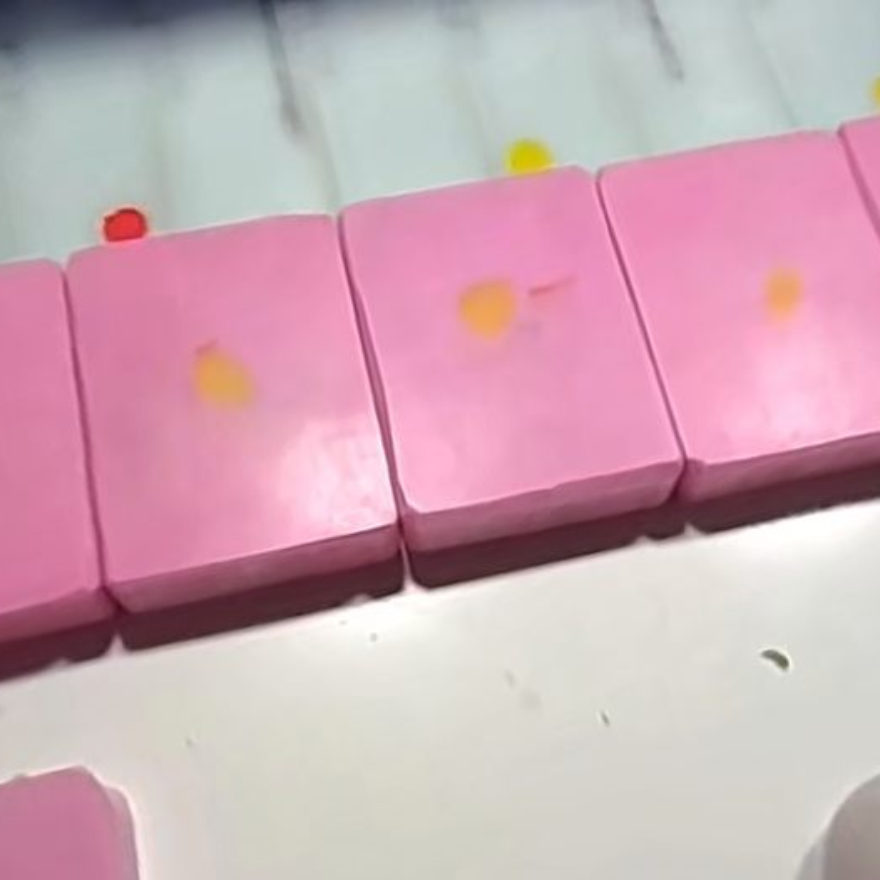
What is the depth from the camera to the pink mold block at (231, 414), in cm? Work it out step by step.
Opposite edges: (199, 229), (259, 588)
True span across the view ≈ 7.6 cm
Span in pixels = √((259 - 199)² + (588 - 229)²) = 364 px
Focal length ≈ 1170 px
Depth = focal length · true span / span in pixels = 1170 · 7.6 / 364 = 24.4 cm
